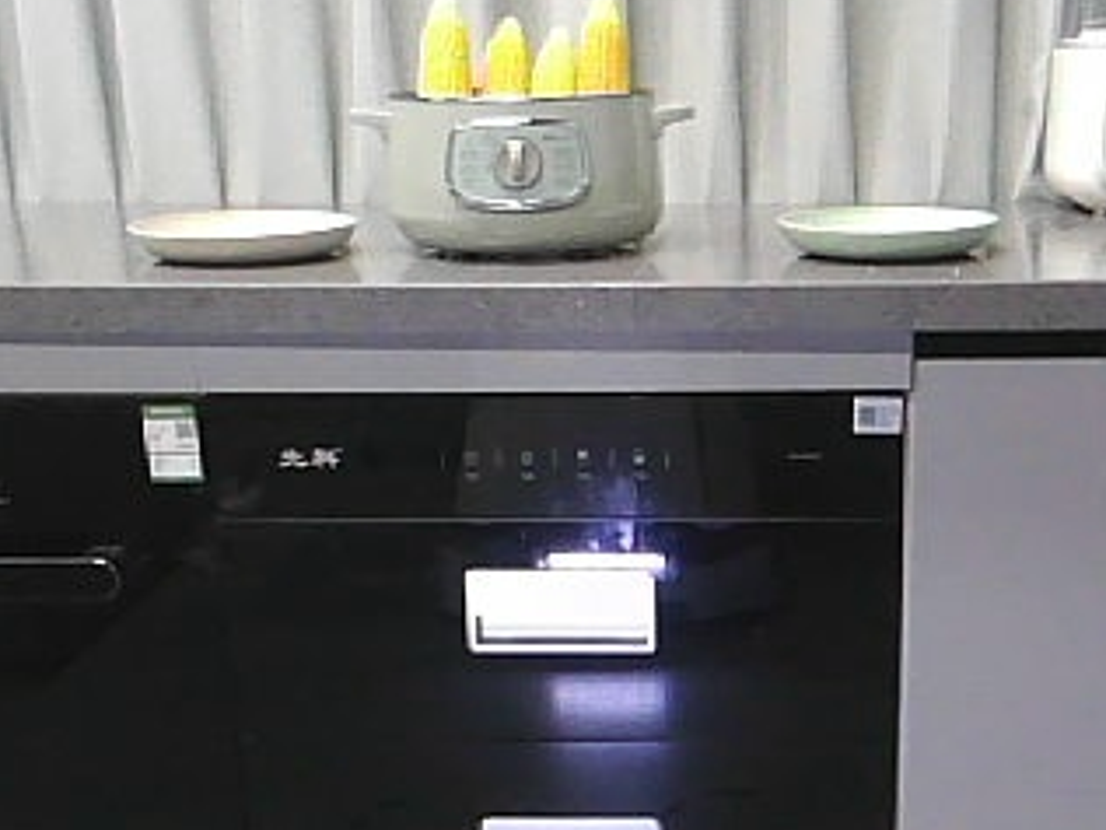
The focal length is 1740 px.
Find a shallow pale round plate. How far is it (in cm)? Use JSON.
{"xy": [243, 232], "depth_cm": 158.7}
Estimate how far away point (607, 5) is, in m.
1.564
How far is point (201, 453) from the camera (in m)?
1.453
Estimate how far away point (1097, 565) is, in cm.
146.3
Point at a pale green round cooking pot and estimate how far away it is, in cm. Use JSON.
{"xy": [523, 183], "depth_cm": 145.4}
